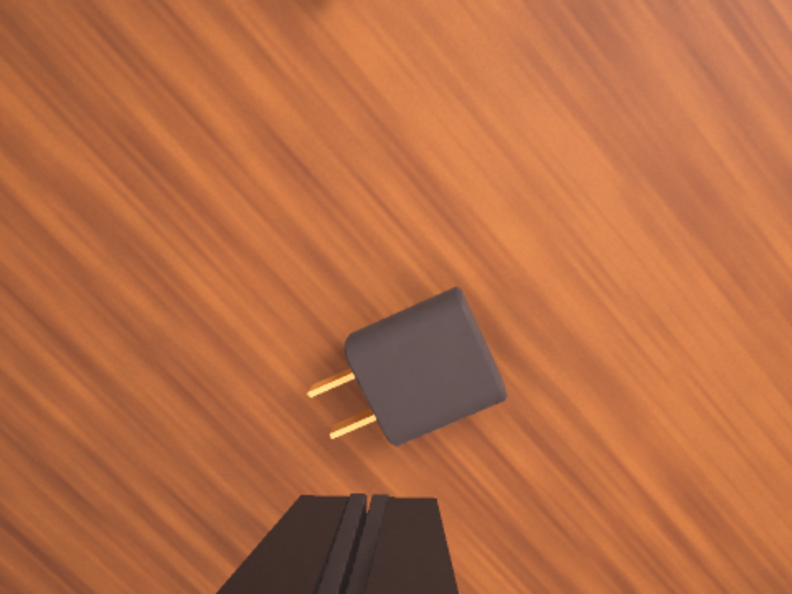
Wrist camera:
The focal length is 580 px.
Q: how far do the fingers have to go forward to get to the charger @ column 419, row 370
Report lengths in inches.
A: Around 2.4 in
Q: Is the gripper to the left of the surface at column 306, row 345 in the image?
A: No
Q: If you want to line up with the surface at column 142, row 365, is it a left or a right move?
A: Left
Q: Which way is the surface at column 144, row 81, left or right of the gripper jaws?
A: Left
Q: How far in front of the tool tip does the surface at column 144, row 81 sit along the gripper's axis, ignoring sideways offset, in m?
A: Around 0.079 m
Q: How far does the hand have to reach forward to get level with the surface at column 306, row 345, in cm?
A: Around 7.8 cm
